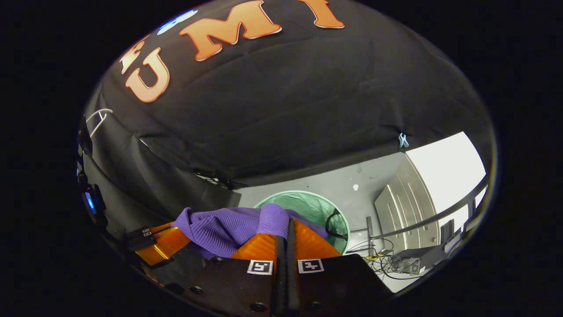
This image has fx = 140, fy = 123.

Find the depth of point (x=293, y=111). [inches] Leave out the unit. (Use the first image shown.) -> 27.2
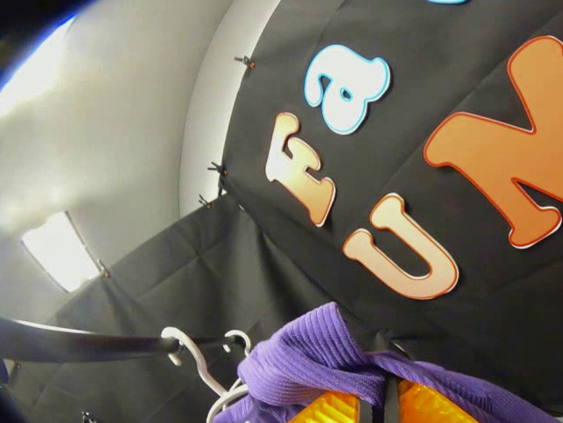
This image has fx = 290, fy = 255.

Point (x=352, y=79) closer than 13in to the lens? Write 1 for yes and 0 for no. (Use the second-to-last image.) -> 0
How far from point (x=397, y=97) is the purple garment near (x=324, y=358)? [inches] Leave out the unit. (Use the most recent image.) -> 22.9
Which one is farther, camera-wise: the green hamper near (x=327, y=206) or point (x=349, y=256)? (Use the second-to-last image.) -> green hamper near (x=327, y=206)
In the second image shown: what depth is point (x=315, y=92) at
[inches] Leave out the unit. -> 27.6
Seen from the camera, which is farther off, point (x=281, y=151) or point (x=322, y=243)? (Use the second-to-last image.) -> point (x=281, y=151)
